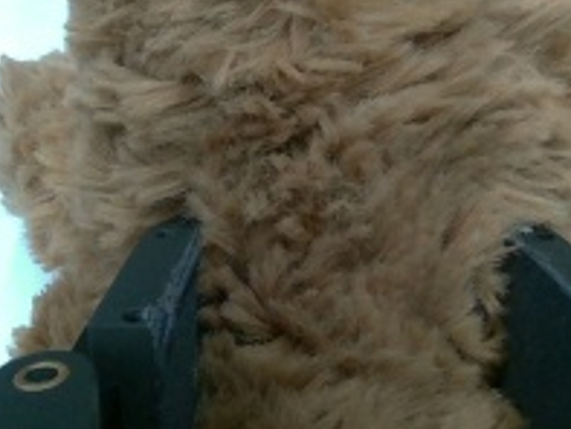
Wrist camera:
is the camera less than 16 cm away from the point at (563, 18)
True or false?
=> true
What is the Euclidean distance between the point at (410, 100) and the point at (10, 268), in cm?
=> 16.8 cm
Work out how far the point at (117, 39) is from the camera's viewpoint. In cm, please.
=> 11.2 cm
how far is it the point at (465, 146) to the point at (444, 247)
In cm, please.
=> 1.7 cm
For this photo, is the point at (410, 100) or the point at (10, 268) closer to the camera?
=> the point at (410, 100)
